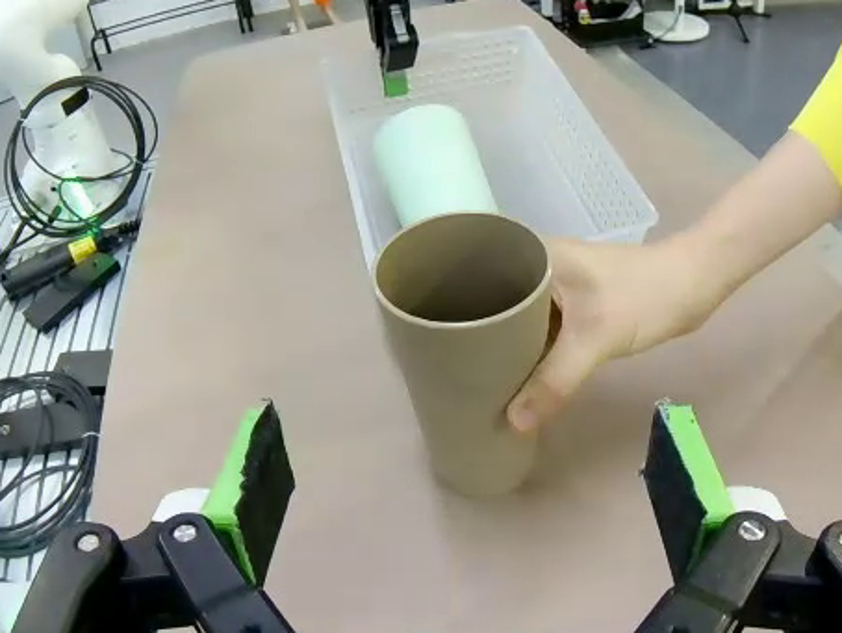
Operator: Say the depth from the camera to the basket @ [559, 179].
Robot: 64.2cm
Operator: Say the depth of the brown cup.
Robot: 35.9cm
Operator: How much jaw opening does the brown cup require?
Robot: 6.9cm
